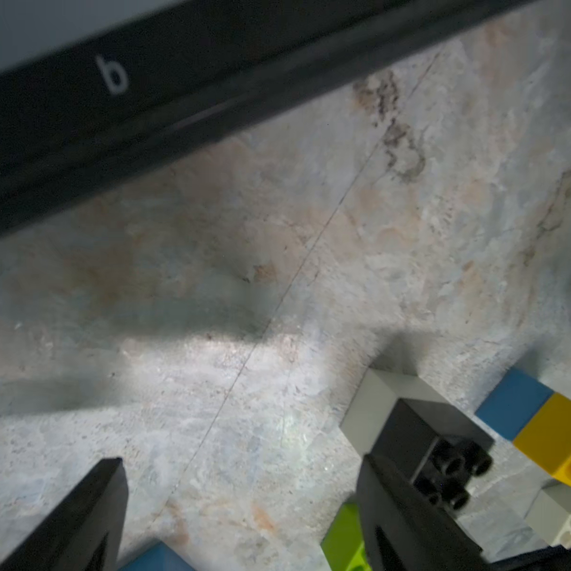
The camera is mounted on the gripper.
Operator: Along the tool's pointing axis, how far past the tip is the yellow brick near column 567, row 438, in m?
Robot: 0.037 m
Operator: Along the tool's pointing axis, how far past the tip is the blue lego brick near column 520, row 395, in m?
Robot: 0.060 m
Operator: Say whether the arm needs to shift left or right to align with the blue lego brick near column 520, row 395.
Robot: right
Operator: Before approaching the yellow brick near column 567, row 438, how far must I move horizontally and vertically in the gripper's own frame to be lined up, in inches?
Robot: right 5.8 in; down 1.3 in
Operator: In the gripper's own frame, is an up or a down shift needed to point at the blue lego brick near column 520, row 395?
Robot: down
